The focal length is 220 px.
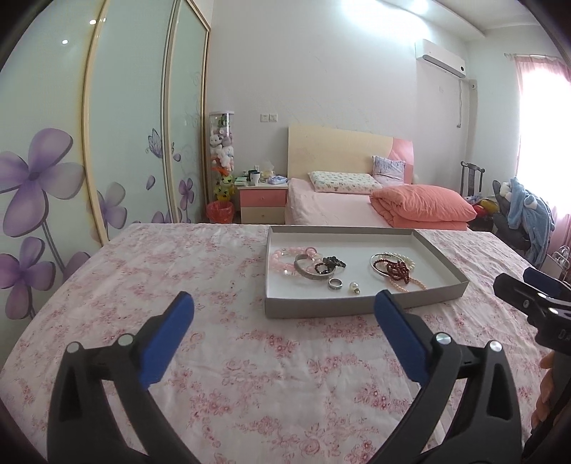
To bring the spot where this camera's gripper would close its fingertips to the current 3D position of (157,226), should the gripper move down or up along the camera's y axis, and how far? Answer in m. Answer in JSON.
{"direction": "up", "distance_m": 0.050}

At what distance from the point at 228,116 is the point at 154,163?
3.237 ft

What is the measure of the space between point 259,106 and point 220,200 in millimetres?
1041

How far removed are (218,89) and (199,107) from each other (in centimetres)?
28.5

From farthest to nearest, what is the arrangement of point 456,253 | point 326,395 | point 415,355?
point 456,253, point 326,395, point 415,355

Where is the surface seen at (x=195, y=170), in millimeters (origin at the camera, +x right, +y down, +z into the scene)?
(-851, -600, 1912)

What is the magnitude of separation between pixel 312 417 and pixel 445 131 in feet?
10.615

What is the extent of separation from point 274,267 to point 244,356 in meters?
0.164

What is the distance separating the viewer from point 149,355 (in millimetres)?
59

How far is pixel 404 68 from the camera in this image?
176.5 centimetres

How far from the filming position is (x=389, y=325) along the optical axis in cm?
8.8

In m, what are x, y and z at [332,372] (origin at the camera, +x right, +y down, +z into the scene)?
(0.048, 0.141, 0.187)

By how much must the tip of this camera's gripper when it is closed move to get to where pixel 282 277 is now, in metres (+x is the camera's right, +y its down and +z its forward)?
(-0.003, 0.033, 0.200)

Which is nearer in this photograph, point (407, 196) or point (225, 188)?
point (407, 196)

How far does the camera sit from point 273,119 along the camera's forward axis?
6.664ft

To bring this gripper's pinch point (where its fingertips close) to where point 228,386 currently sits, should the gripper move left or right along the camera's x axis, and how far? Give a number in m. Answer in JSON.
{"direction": "left", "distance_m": 0.053}

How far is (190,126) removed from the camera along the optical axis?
5.410 feet

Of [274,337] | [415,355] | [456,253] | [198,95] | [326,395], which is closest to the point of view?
[415,355]

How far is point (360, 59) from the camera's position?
1.748 metres

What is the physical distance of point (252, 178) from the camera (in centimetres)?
203.0

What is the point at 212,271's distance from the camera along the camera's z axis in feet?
1.108

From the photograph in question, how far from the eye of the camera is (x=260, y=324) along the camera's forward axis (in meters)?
0.246

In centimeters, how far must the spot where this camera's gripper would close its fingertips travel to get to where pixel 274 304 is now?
12.3

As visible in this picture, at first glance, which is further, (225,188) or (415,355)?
(225,188)

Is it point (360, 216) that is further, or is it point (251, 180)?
point (251, 180)

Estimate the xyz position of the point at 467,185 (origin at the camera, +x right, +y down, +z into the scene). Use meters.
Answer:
(2.273, -0.595, 1.967)

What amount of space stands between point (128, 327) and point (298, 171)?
213.9 cm
